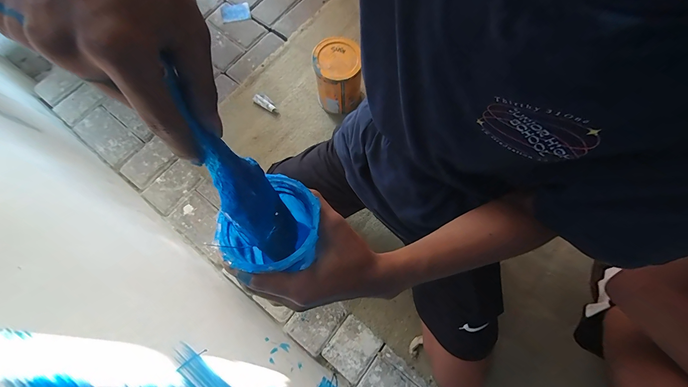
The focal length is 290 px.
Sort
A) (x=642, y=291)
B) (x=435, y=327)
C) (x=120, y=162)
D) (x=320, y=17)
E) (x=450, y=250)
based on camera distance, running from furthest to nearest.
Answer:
(x=320, y=17)
(x=120, y=162)
(x=435, y=327)
(x=642, y=291)
(x=450, y=250)

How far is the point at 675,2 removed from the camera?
0.136 m

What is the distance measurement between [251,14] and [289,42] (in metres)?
0.196

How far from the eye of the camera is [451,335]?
0.517 m

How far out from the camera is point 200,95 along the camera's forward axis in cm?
18.4

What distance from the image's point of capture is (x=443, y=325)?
51.4 centimetres

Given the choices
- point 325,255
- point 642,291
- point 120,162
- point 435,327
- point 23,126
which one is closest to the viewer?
point 325,255

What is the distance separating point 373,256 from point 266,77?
2.698 ft

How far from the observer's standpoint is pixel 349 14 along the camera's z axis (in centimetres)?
98.0

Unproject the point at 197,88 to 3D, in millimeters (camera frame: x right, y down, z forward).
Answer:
(-92, -66, 183)

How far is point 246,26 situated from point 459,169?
950 mm

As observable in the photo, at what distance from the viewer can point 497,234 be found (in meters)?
0.316

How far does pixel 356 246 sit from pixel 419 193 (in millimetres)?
211

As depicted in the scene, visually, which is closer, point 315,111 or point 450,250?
point 450,250

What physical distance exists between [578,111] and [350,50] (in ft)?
2.106

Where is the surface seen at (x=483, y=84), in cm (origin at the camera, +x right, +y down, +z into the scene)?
(11.0, -8.6, 23.1)

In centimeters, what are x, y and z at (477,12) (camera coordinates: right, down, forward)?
(9.1, -12.3, 19.7)

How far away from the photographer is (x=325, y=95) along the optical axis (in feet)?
2.645

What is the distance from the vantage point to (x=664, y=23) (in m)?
0.143

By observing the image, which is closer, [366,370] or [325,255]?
[325,255]

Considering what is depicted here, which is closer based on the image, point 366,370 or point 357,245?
point 357,245

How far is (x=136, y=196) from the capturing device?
31.09 inches

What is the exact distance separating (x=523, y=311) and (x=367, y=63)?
70.9 cm
